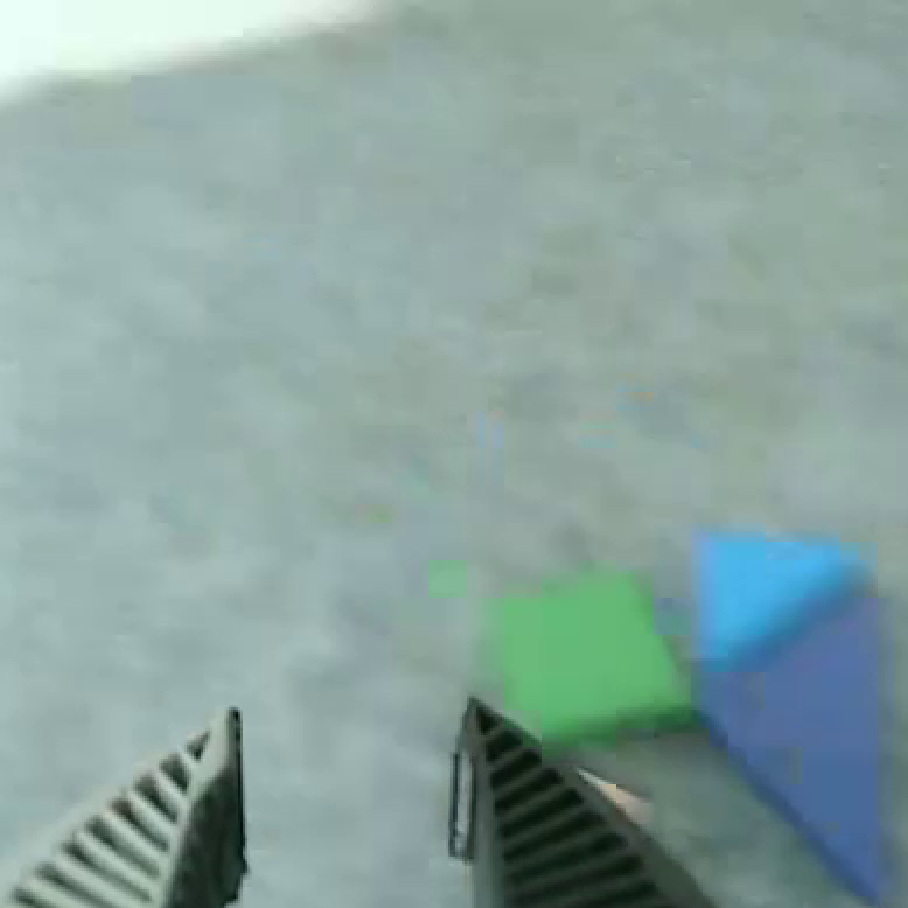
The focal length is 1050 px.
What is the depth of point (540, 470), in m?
0.24
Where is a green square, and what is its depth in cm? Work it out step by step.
Pixel: (589, 654)
Edge pixels: (499, 680), (665, 642)
Span in pixels = sqrt((665 - 499)**2 + (680 - 642)**2) = 170 px
Real span ~ 3.3 cm
Depth = focal length * real span / span in pixels = 1050 * 3.3 / 170 = 20.4 cm
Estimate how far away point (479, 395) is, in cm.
26.0
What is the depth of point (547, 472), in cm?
24.4
